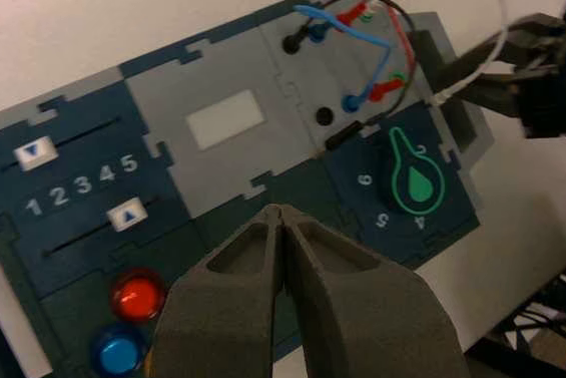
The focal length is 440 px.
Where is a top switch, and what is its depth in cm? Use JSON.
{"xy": [35, 153], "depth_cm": 25.2}
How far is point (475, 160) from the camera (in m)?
0.343
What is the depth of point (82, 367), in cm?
25.1
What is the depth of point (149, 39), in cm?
37.0
